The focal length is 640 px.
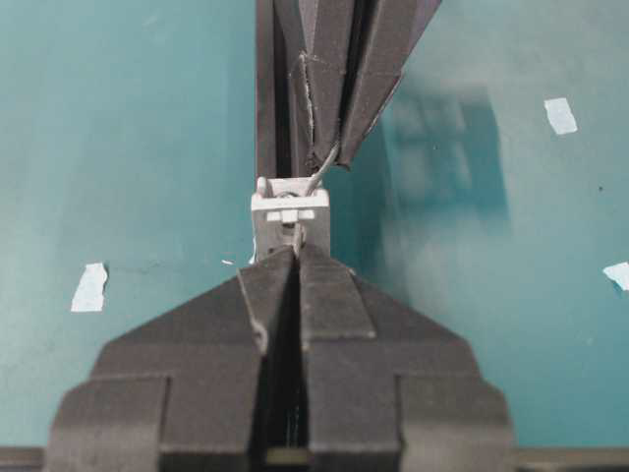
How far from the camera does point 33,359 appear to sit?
20.4 centimetres

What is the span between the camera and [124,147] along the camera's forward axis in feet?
0.814

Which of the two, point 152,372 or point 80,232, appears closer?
point 152,372

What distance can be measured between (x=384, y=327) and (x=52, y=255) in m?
0.167

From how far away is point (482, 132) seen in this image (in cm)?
24.9

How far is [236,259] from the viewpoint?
0.221 m

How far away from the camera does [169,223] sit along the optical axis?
0.229m

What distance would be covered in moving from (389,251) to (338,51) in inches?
3.29

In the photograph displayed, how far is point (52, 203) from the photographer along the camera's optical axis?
235 mm

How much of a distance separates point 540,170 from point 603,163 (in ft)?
0.081

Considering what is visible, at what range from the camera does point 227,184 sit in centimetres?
23.8

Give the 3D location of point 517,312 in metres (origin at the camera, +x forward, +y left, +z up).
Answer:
(0.209, -0.068, -0.022)

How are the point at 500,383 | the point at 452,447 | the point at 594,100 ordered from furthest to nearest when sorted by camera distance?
the point at 594,100 → the point at 500,383 → the point at 452,447

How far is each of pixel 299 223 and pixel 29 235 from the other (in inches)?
4.38

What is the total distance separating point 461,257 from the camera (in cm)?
22.0

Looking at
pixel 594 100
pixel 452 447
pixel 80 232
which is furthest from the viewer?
pixel 594 100

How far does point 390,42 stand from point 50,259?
0.140 metres

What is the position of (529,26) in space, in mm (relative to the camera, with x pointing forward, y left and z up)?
(280, -96, 96)

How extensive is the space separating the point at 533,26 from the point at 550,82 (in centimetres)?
3.4

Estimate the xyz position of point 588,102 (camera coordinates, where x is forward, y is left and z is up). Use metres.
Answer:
(0.256, -0.111, 0.057)

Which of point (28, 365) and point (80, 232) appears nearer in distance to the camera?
point (28, 365)

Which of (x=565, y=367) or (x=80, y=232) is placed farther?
(x=80, y=232)

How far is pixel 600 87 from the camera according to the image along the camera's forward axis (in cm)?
26.0
